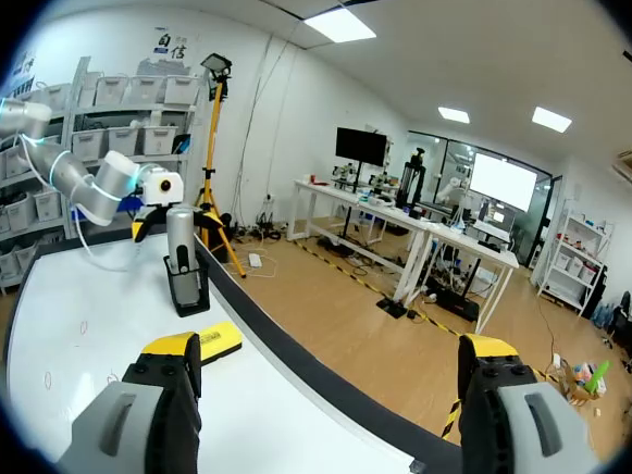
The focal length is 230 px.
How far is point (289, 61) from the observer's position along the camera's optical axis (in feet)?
8.04

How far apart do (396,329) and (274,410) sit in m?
1.57

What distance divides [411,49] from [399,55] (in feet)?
0.92

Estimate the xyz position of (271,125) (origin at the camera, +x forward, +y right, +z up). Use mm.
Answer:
(2701, -596, 1446)

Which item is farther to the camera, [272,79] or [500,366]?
[272,79]

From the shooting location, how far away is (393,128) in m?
4.72

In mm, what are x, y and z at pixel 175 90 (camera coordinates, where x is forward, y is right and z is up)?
(1266, -1114, 1132)

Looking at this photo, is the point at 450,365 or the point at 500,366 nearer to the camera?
the point at 500,366

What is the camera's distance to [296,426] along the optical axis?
0.733 feet

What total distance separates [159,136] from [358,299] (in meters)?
2.16

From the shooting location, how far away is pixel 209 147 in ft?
5.32

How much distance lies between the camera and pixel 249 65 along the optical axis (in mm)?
2125

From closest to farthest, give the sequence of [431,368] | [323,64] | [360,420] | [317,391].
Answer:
[360,420] → [317,391] → [431,368] → [323,64]

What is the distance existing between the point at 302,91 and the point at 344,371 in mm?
3323

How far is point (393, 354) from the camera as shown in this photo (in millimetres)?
1329

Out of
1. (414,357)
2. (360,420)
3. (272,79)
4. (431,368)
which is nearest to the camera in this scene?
(360,420)

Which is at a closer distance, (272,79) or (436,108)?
(272,79)

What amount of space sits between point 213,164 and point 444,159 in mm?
5173

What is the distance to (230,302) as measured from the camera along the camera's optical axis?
0.45 metres

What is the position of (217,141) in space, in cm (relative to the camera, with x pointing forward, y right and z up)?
(228.7, -114.1, 107.9)

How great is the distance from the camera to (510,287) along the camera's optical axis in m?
2.48

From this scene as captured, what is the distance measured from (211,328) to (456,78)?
12.161 ft

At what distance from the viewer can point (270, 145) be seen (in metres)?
2.81
